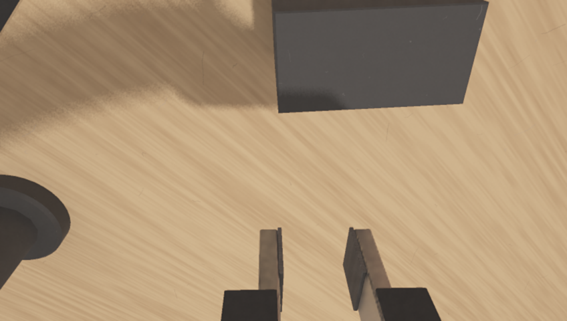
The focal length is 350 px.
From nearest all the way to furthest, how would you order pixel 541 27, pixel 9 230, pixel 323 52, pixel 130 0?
pixel 323 52 < pixel 130 0 < pixel 541 27 < pixel 9 230

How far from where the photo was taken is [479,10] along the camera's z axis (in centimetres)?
15.8

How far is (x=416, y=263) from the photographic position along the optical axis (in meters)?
0.40

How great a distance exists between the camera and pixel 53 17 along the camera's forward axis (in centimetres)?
24.3

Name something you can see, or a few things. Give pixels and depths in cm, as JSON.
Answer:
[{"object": "box", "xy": [374, 53], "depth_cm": 16.6}]

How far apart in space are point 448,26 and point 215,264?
320 millimetres

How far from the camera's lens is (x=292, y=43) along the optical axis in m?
0.16

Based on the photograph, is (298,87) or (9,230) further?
(9,230)

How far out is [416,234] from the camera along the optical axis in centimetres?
37.2

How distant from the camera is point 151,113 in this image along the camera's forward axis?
285 mm

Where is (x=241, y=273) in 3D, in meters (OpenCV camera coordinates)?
(-0.047, 0.127, 0.393)

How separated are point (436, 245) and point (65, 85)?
383 mm

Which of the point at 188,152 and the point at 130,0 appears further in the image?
the point at 188,152

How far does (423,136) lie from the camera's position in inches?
12.10

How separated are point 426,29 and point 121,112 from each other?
9.13 inches

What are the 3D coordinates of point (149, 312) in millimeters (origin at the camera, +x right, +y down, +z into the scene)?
(-161, 183, 423)

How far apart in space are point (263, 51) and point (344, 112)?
3.25 inches

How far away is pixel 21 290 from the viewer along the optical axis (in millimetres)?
392
